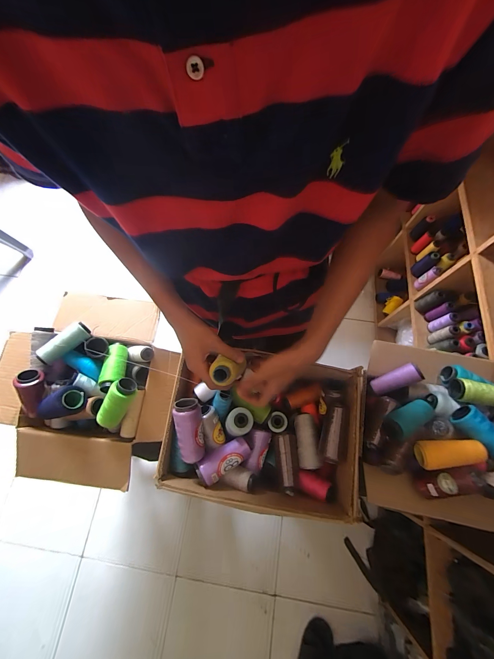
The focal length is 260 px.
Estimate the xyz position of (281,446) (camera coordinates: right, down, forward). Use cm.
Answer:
(7.5, 25.5, 57.6)

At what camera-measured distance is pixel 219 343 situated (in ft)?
1.366

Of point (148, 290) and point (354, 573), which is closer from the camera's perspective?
point (148, 290)

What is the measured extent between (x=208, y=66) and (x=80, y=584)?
161.0 centimetres

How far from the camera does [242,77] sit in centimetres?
16.2

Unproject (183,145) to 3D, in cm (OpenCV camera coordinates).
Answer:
(-5.0, -14.3, 20.6)

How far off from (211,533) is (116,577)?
1.446 ft

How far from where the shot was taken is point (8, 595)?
1.033 metres

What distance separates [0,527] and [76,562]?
345 mm

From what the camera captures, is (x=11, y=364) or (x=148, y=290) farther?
(x=11, y=364)

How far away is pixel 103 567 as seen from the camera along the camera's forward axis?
111.1cm

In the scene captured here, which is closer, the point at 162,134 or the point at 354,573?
the point at 162,134

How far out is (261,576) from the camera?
1.036 metres

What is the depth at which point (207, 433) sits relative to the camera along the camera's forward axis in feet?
1.792

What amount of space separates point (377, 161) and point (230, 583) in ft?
4.591

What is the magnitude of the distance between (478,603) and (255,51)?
47.25 inches

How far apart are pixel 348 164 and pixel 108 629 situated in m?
1.639

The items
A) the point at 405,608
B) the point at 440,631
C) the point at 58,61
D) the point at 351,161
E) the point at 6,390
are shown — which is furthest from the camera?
the point at 405,608

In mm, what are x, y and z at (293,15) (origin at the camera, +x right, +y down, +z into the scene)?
(30, -208, 174)

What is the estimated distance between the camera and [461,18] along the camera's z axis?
0.440 ft

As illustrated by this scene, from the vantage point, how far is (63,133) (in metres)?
0.204

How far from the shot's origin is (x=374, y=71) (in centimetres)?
15.8

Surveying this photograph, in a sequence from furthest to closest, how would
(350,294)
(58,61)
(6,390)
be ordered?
(6,390), (350,294), (58,61)
